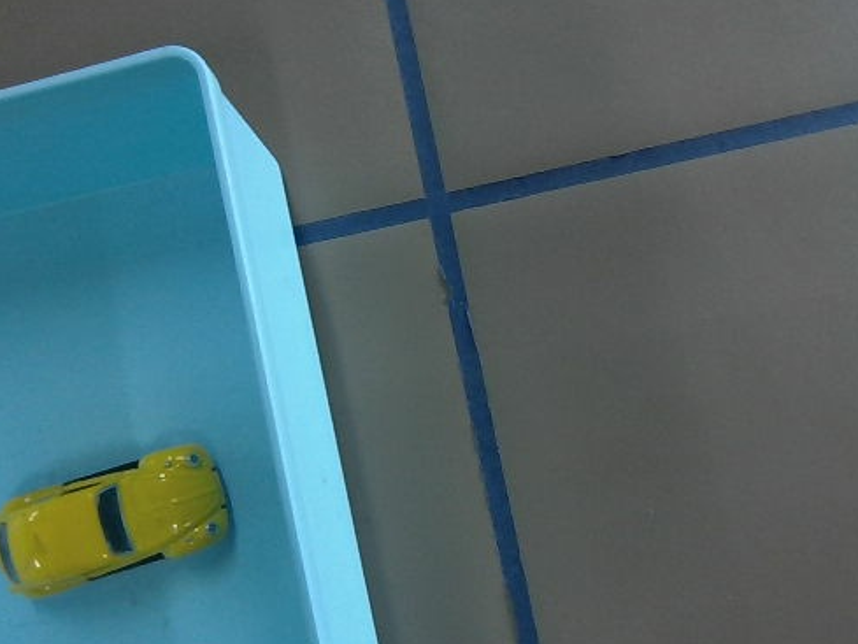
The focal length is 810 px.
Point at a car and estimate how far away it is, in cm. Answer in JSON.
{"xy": [134, 515], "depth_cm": 35.7}
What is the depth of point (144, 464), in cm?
37.0
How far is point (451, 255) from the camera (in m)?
0.390
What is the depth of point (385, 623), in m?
0.378
